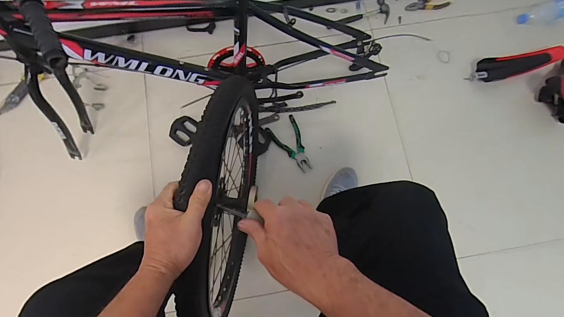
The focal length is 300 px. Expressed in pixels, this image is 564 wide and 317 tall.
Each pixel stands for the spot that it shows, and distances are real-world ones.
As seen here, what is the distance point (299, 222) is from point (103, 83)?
928 millimetres

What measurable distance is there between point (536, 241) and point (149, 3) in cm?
133.1

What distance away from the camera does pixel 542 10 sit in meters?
1.029

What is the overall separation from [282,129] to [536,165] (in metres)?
0.850

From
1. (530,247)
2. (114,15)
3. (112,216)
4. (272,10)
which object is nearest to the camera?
(114,15)

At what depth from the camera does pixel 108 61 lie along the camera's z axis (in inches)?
26.75

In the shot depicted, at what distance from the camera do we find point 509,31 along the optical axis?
1027 mm

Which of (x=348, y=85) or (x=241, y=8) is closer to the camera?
(x=241, y=8)

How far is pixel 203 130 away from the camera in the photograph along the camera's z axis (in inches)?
17.18

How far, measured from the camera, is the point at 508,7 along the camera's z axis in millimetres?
1038

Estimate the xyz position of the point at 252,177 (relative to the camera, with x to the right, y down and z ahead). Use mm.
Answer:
(-89, 58, 905)

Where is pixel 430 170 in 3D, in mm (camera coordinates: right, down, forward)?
(591, 50, 1212)

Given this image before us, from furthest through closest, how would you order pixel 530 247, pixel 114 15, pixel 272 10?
pixel 530 247, pixel 272 10, pixel 114 15

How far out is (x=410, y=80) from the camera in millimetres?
1034

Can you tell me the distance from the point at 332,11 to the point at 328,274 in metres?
0.992

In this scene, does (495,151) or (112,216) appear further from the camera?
(495,151)

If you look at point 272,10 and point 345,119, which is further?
point 345,119

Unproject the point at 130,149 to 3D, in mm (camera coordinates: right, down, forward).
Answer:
(-479, -27, 963)

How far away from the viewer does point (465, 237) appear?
1168 mm

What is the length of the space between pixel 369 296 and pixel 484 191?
41.98 inches

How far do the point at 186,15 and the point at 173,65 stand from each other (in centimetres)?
13.3

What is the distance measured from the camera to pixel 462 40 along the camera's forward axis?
1023 mm

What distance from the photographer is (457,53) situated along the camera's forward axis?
1.027 metres
